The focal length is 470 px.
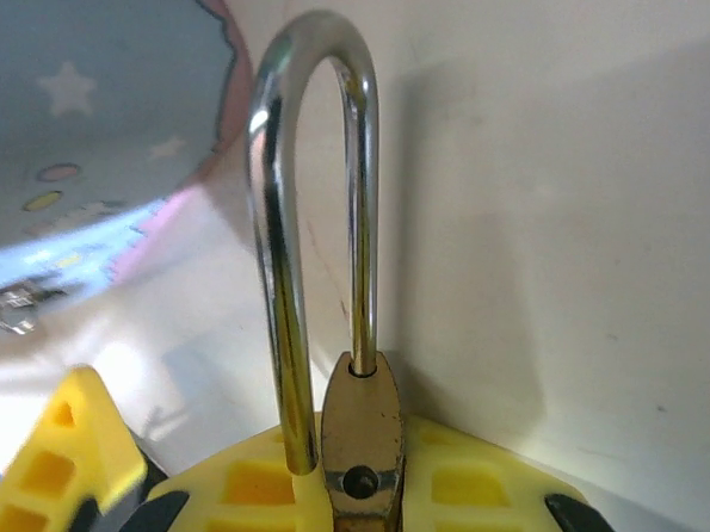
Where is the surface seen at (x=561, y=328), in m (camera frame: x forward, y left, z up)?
(0.057, -0.025, -0.008)

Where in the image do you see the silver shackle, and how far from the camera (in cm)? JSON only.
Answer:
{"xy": [313, 165], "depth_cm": 7.8}

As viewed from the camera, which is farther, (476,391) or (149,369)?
(149,369)

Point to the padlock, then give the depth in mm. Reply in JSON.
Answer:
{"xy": [363, 445], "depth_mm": 72}

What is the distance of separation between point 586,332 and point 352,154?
1.43 inches

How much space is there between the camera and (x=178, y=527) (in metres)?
0.056

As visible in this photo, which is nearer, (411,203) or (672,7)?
(672,7)

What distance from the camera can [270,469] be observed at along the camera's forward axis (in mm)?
72

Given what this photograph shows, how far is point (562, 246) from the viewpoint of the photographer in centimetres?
5.2

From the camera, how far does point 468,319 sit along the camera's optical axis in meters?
0.068

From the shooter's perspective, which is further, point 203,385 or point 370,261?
point 203,385

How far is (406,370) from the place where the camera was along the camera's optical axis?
0.277 ft

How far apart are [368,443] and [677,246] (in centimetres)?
5.0

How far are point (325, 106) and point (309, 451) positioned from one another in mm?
51

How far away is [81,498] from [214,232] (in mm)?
76

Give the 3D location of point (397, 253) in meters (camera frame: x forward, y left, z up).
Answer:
(0.073, -0.007, 0.002)

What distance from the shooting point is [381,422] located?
7.4cm

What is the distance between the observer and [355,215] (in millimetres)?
67

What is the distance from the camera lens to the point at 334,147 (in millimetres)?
73
